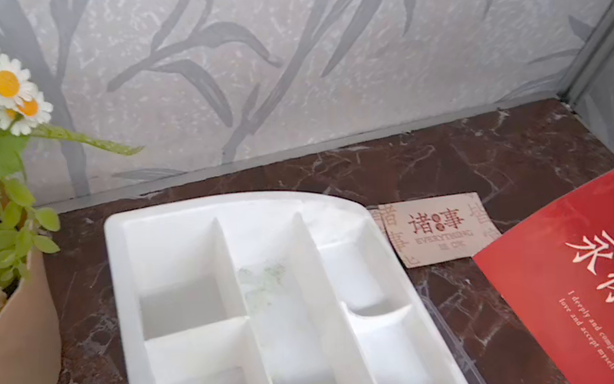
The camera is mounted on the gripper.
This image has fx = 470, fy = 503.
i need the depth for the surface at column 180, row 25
I'd say 51.7 centimetres.
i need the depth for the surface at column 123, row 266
I'd say 21.9 centimetres.
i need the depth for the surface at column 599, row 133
I'd say 90.5 centimetres.
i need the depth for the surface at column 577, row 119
I'd say 86.5 centimetres.
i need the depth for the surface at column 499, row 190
I'd say 70.7 centimetres.
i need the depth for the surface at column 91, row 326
I'd say 46.2 centimetres.
